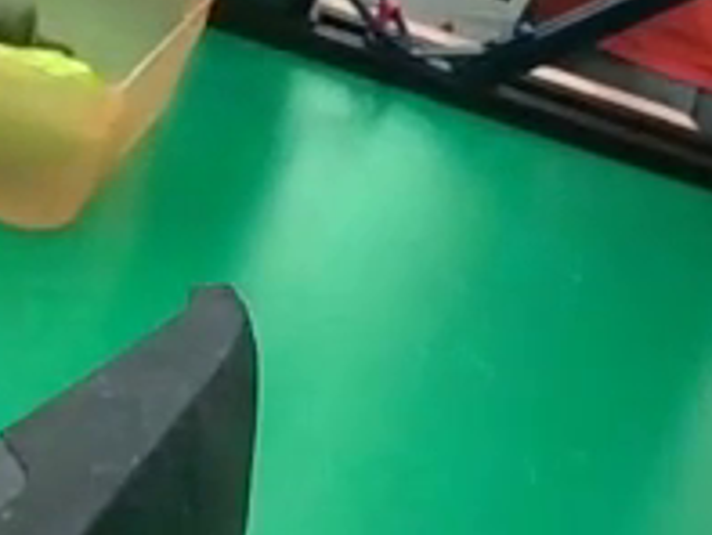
- Compute the depth of the spot at pixel (182, 215) in camera coordinates. Use inches. No need to be exact.
= 20
- is the camera less than 13 inches away from the spot at pixel (81, 157)
= nope
- Would you say the spot at pixel (269, 251) is behind the spot at pixel (634, 200), depth-wise, from the camera's view?
= nope
- How far back from the lens is the spot at pixel (341, 5) in inches? No need to be exact.
= 31
- Need depth of the spot at pixel (666, 366) from the camera. Use inches. No need to be exact.
= 21
- What's the distance to the spot at pixel (124, 363) from the camera position in inches? No need to be exact.
= 4
